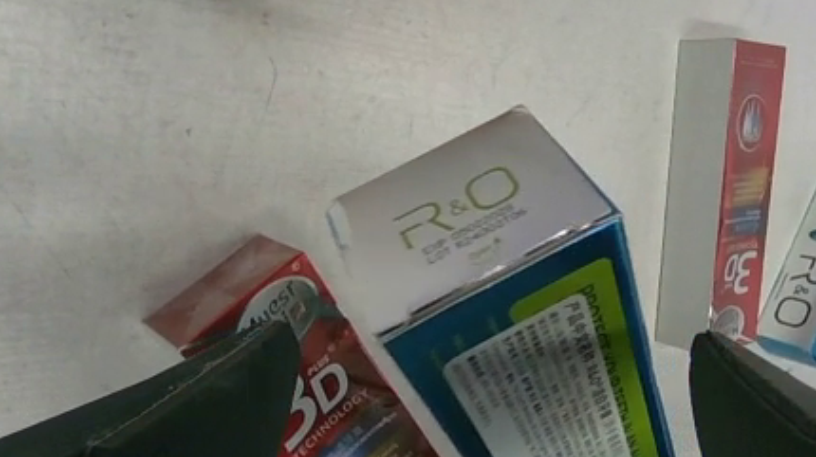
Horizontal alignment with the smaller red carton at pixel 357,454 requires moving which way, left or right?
Looks like left.

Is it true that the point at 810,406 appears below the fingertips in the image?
Yes.

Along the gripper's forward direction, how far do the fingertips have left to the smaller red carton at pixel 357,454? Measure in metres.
About 0.050 m along the axis.

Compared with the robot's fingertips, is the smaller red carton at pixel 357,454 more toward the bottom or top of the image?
The smaller red carton at pixel 357,454 is nearer the bottom of the image than the robot's fingertips.

